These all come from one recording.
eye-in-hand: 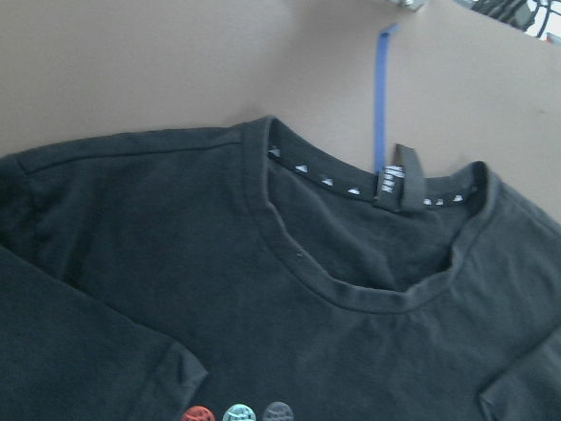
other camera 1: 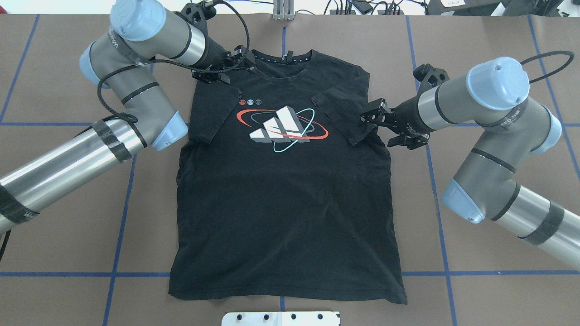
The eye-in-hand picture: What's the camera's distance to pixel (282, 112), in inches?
11.7

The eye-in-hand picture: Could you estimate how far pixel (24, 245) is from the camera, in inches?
8.4

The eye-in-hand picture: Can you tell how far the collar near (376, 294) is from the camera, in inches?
11.3

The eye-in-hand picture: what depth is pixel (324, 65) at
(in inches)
12.5

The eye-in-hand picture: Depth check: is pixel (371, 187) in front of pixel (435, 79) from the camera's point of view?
yes

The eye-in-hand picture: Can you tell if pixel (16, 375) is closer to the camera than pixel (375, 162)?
yes

